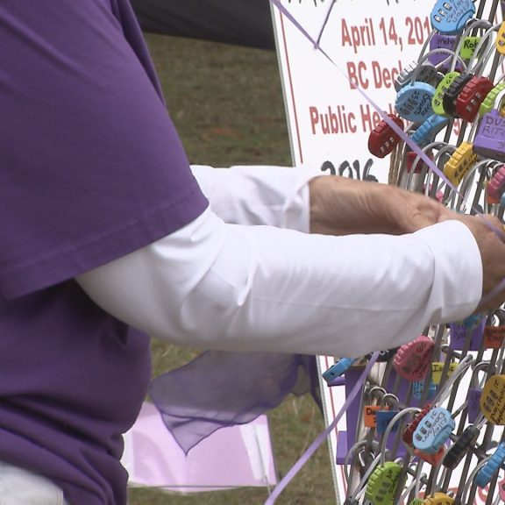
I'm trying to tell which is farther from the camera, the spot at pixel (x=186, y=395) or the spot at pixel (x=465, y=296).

The spot at pixel (x=186, y=395)

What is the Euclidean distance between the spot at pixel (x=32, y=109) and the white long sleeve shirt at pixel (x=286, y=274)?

About 0.8 feet

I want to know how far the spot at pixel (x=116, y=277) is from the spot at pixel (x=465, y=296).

About 0.9 feet

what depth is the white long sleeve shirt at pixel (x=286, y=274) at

About 4.7 feet

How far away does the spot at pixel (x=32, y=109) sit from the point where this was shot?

About 4.4 feet

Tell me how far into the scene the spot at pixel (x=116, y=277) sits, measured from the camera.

About 4.5 feet

